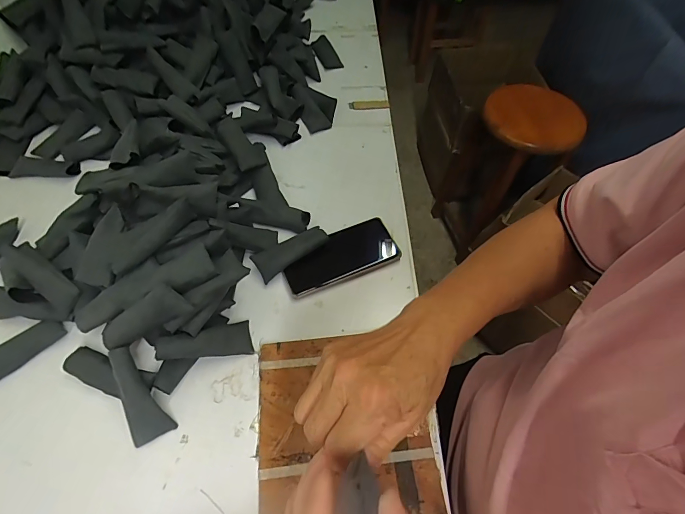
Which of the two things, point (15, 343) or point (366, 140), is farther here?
point (366, 140)

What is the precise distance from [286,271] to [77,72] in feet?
1.725

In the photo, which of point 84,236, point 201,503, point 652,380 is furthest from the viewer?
point 84,236

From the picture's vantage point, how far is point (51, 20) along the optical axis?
66.9 centimetres

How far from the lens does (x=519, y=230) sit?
13.02 inches

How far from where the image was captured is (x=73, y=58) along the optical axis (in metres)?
0.629

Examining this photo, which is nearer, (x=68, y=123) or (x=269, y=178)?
(x=269, y=178)

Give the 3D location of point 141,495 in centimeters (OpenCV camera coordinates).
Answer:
(-20.0, 23.7, 36.5)

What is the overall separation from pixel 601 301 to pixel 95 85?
2.513ft

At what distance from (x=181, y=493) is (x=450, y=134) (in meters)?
1.209

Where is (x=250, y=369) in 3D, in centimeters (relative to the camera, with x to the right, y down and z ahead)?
(-10.9, 13.4, 43.5)

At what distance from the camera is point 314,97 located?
0.675 meters

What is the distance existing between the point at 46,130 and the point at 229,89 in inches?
12.98

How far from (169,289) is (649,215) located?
402 millimetres

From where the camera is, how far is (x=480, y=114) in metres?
1.146

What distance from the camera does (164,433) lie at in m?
0.394

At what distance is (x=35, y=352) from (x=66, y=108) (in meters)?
0.447

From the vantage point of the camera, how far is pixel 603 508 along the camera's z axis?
0.697 feet

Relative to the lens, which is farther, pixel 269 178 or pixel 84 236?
pixel 269 178

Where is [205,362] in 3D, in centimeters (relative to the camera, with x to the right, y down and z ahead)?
(-16.1, 12.5, 43.3)

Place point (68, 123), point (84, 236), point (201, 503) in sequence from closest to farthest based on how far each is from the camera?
point (201, 503) < point (84, 236) < point (68, 123)

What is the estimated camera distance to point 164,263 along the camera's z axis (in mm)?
422

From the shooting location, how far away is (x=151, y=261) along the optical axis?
41.6 centimetres
